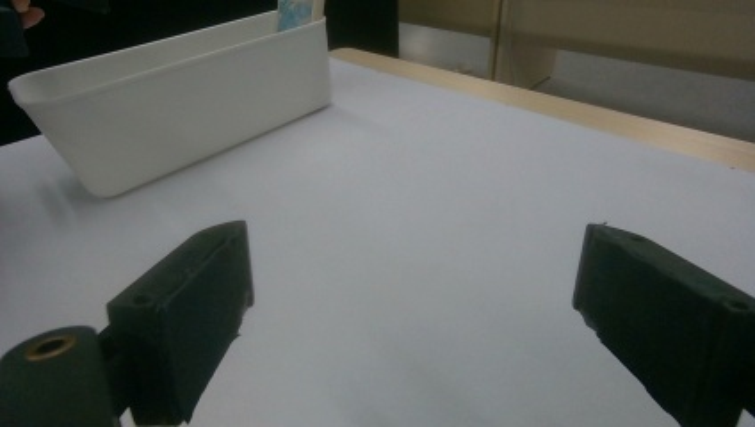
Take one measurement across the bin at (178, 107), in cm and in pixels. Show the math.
True span ≈ 26.3 cm
Edges: (48, 141), (329, 60)
Apparent span = √((329 − 48)² + (141 − 60)²) = 292 px
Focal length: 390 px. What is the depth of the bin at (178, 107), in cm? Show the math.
Depth = focal length × true span / apparent span = 390 × 26.3 / 292 = 35.1 cm
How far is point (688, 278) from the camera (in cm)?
6.2
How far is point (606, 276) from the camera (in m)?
0.075
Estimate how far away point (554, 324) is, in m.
0.211
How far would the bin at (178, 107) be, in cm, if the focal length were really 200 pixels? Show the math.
Depth = focal length × true span / apparent span = 200 × 26.3 / 292 = 18.0 cm
